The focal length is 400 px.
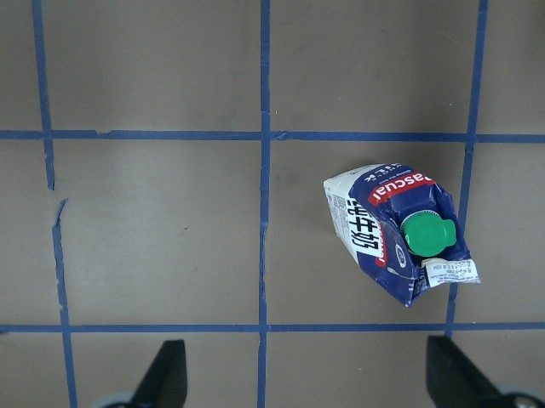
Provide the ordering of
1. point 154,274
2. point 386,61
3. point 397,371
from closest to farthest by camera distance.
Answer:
point 386,61
point 154,274
point 397,371

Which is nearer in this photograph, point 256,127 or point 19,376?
point 256,127

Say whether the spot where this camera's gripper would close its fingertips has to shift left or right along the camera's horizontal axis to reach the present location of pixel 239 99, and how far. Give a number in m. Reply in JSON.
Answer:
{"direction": "left", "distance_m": 0.050}

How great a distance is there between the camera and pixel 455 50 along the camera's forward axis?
43.8 cm

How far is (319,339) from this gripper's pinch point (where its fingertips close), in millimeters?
367

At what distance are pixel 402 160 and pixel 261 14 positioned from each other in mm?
226

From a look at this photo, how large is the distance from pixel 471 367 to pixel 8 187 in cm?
50.2

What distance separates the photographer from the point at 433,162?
1.520 feet

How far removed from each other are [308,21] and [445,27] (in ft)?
0.495

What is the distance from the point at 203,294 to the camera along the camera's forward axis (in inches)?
19.24

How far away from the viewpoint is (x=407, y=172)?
12.24 inches

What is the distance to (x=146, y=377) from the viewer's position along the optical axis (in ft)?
0.388

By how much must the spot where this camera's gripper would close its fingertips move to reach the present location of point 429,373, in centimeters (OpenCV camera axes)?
(4.4, 0.4, -1.8)

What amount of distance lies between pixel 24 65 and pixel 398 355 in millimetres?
562

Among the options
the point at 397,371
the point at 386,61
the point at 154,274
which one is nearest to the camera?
the point at 386,61

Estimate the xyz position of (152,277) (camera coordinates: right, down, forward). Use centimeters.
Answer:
(-14.8, 9.0, 48.2)

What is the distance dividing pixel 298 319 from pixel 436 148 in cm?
26.6

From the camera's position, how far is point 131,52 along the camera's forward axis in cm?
42.9

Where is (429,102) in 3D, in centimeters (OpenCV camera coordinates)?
(17.6, -11.6, 44.9)

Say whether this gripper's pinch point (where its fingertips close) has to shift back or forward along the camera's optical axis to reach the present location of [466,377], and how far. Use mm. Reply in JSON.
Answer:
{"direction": "back", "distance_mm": 45}

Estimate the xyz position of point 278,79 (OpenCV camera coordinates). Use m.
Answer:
(0.005, -0.138, 0.439)

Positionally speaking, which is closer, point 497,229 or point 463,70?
point 463,70

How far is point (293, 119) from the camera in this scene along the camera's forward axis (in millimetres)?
449

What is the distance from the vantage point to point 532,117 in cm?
45.6

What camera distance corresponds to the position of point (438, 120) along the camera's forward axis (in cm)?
45.3

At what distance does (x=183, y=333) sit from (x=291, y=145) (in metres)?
0.270
